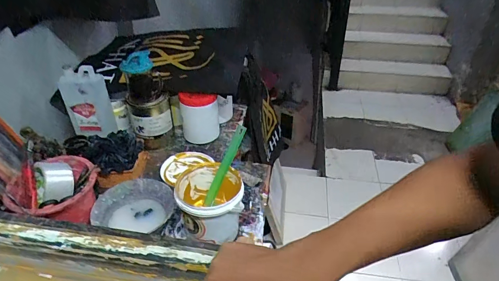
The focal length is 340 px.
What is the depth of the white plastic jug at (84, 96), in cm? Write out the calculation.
Edge pixels: (80, 65), (101, 137)
True size ~ 19.4 cm
Size in the image = sqrt((101 - 80)**2 + (137 - 65)**2) = 75 px
Depth = focal length * true size / size in the image = 340 * 19.4 / 75 = 87.9 cm
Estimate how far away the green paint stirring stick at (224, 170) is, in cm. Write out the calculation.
Edge pixels: (243, 126), (206, 206)
True size ~ 17.5 cm
Size in the image = sqrt((243 - 206)**2 + (206 - 126)**2) = 88 px
Depth = focal length * true size / size in the image = 340 * 17.5 / 88 = 67.6 cm
